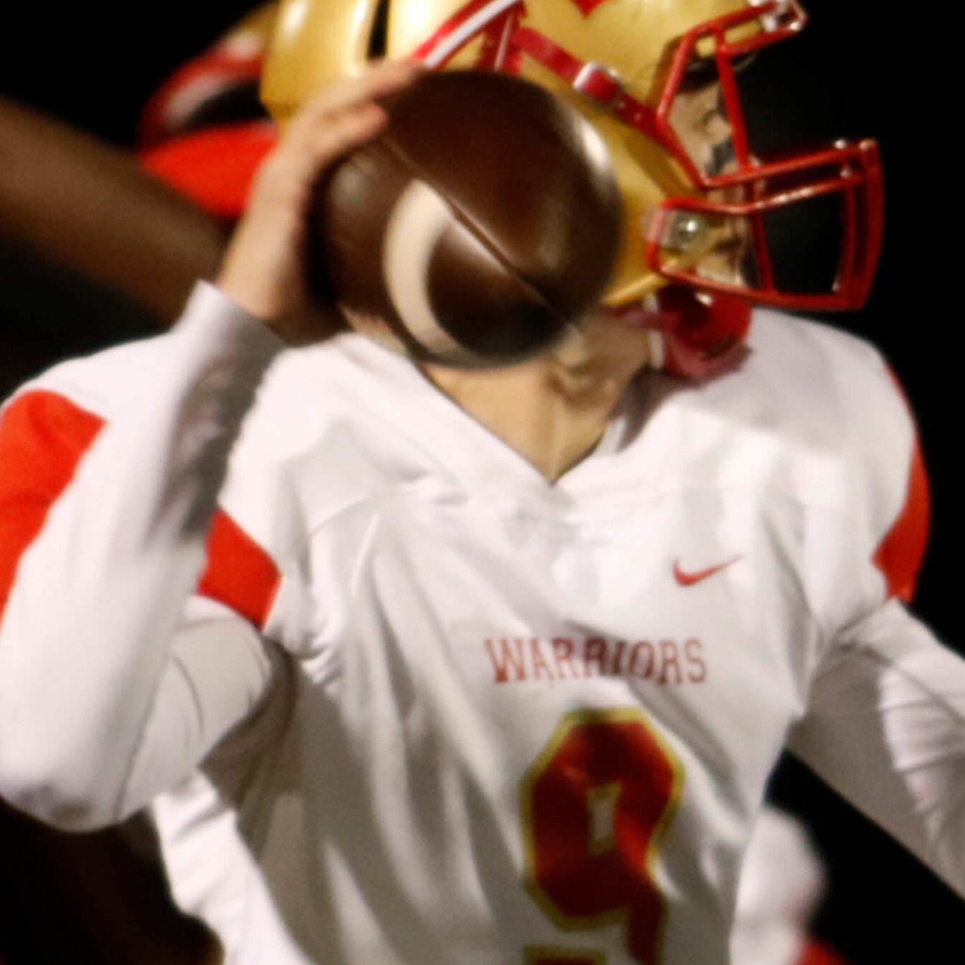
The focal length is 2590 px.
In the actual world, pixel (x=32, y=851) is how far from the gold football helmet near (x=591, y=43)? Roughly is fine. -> 1.0 m
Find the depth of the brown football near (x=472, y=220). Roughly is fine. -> 1.3 m
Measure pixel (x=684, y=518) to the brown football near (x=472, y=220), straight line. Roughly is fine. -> 0.3 m
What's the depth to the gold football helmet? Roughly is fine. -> 1.6 m
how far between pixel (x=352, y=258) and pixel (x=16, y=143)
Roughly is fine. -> 0.7 m
